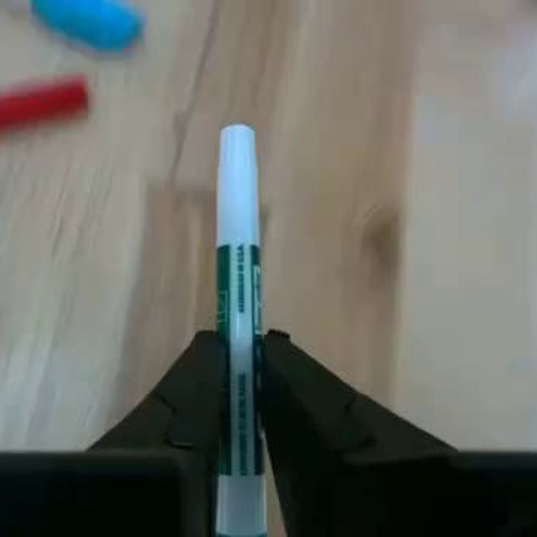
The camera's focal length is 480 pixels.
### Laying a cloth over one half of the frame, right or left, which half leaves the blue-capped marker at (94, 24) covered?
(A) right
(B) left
(B) left

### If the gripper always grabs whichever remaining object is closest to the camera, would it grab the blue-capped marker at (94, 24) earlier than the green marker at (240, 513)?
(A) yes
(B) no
(B) no

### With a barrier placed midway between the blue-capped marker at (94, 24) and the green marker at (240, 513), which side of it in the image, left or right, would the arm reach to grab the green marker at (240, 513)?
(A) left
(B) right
(B) right

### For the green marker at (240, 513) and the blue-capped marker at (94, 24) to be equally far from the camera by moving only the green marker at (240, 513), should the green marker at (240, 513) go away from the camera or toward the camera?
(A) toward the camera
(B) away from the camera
(B) away from the camera

